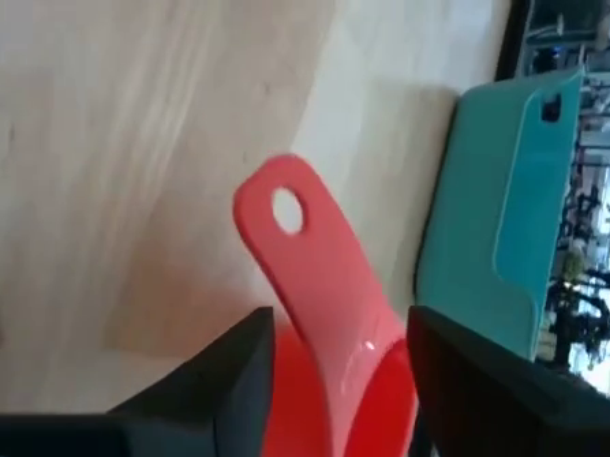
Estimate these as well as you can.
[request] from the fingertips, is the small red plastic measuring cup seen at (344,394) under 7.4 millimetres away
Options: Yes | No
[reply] No
